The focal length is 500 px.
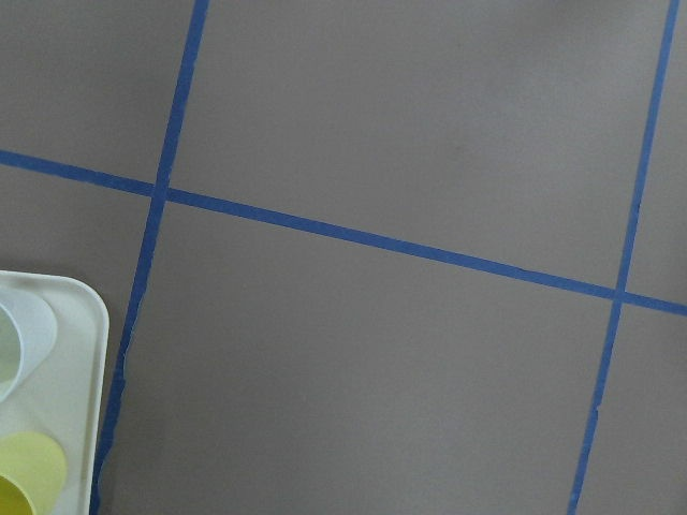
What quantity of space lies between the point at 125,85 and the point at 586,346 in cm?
43.6

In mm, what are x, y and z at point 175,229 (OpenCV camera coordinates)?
(-127, -24, 377)

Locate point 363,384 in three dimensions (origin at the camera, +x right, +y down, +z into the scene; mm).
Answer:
(16, 101, 408)

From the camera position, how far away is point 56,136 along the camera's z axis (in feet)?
1.18

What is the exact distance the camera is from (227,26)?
379mm

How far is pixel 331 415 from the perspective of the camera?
15.88 inches

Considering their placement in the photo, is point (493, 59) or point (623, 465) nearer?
point (493, 59)

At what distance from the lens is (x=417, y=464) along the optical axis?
1.372 feet

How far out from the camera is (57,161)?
1.182ft

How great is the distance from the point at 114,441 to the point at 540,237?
38.0cm

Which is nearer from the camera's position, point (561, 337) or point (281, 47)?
point (281, 47)

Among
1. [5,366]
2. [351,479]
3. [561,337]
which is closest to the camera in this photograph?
[5,366]

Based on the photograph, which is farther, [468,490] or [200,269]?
[468,490]

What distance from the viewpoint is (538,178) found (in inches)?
16.95

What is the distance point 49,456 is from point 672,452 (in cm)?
52.5

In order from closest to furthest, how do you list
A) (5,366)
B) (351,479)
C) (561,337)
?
(5,366) → (351,479) → (561,337)

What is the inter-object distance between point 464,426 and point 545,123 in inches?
10.59

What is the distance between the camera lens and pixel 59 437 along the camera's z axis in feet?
1.19

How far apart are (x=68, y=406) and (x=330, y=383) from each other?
0.19 metres

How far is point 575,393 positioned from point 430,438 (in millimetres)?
139

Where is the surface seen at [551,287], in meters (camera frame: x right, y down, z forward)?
(0.181, 0.023, 0.436)

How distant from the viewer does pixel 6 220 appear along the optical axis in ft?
1.17

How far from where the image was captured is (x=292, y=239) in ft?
1.29
